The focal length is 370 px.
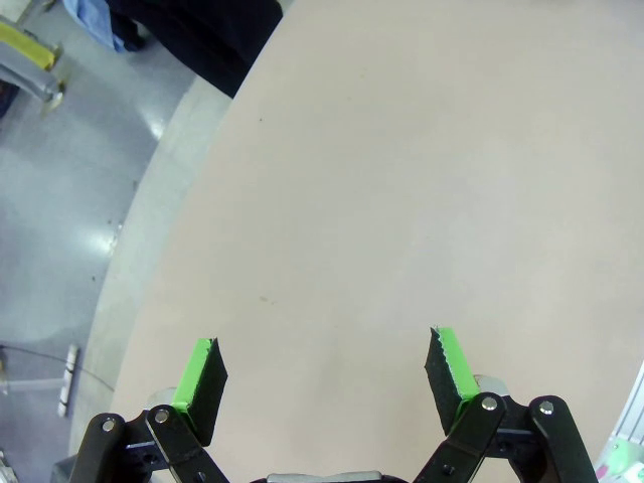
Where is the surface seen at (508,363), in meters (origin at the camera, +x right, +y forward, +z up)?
(0.191, 0.325, -0.119)

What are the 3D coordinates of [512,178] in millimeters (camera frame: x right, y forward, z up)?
(207, 354, 74)

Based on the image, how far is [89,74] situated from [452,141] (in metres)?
2.841

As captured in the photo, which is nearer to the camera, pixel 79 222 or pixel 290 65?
pixel 290 65

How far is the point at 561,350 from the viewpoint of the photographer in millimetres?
309

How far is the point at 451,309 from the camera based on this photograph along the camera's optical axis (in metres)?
0.354

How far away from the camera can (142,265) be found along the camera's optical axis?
1658 millimetres

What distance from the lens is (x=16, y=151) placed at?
229.0 cm

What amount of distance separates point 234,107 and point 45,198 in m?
2.406

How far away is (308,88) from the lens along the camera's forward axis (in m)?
0.449

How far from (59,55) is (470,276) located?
11.225 ft

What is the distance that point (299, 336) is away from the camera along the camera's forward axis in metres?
0.397

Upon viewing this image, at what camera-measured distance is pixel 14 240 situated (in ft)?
7.017

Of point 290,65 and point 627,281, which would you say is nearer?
point 627,281

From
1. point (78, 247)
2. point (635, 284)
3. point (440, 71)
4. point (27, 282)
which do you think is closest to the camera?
point (635, 284)

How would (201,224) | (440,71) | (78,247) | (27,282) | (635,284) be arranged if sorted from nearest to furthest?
(635,284) → (440,71) → (201,224) → (78,247) → (27,282)

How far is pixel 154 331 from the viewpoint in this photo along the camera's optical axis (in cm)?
45.7

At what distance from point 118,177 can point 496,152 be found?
6.473 feet

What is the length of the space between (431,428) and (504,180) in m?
0.275

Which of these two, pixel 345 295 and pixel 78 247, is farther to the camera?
pixel 78 247

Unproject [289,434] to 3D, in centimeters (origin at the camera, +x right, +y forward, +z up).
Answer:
(-3.7, 38.0, -21.5)

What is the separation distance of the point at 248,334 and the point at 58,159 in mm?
2516

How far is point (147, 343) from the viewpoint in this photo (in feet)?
1.501
